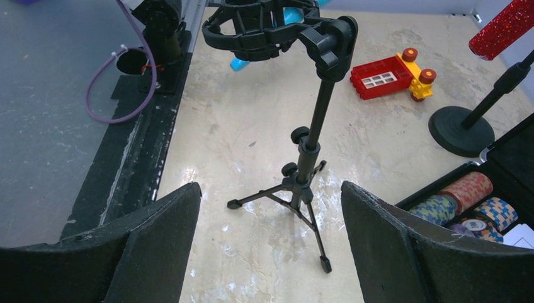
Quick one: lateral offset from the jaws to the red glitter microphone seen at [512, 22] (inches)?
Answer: 11.4 inches right
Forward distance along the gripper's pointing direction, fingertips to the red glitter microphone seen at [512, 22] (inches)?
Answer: Roughly 10.0 inches
